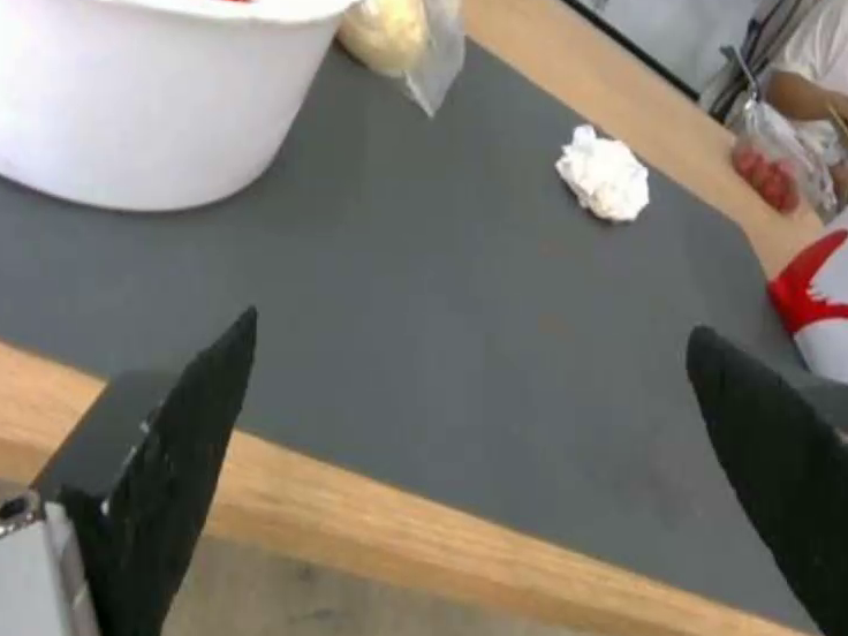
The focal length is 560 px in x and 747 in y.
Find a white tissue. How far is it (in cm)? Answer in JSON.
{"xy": [602, 171], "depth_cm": 44.6}
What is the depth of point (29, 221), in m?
0.22
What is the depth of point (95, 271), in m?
0.22
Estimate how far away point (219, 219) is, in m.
0.27
